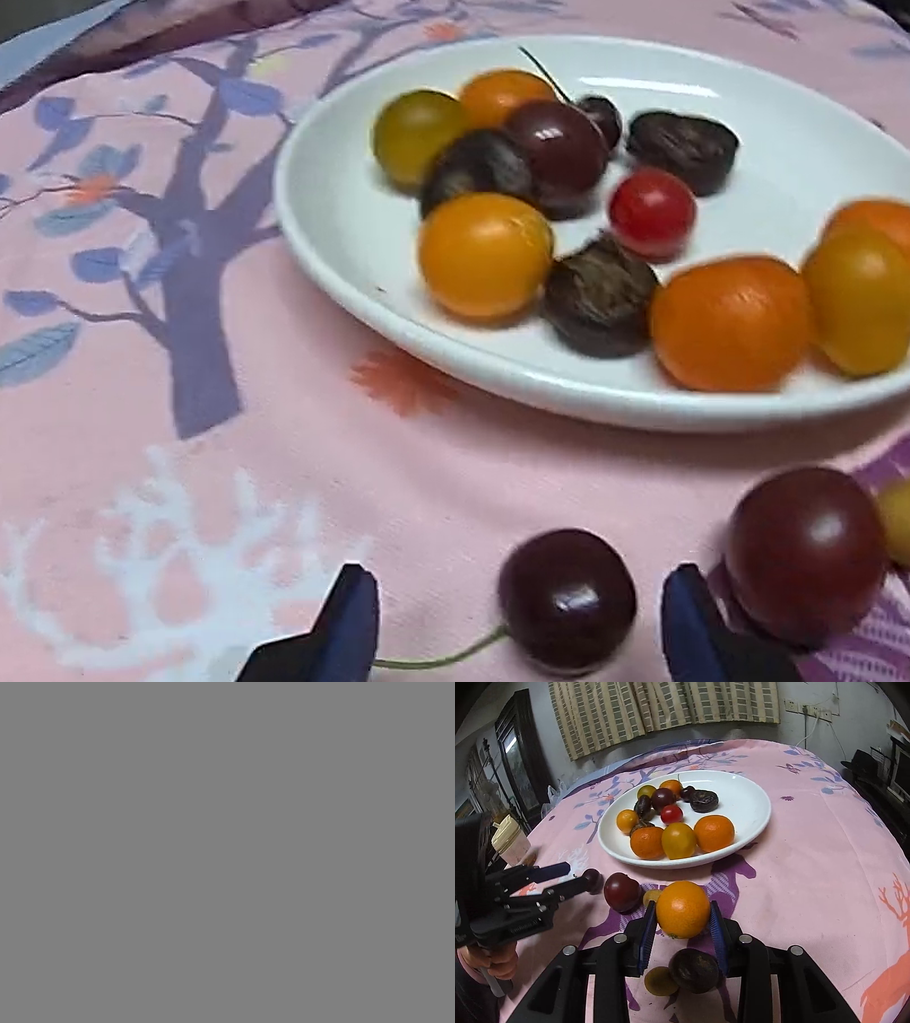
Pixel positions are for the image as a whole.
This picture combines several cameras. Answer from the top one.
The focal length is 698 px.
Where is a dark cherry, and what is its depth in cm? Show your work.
Pixel: (567, 599)
Edge pixels: (505, 633), (628, 572)
Size in the image = sqrt((628 - 505)**2 + (633 - 572)**2) = 137 px
Physical size ~ 2.7 cm
Distance from the camera = focal length * physical size / size in the image = 698 * 2.7 / 137 = 13.8 cm
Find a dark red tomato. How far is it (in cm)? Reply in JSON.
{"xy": [805, 549], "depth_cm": 13.1}
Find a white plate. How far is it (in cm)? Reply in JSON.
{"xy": [844, 119], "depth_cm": 27.7}
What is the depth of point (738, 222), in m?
0.252
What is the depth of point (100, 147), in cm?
29.3
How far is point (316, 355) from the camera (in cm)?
19.9
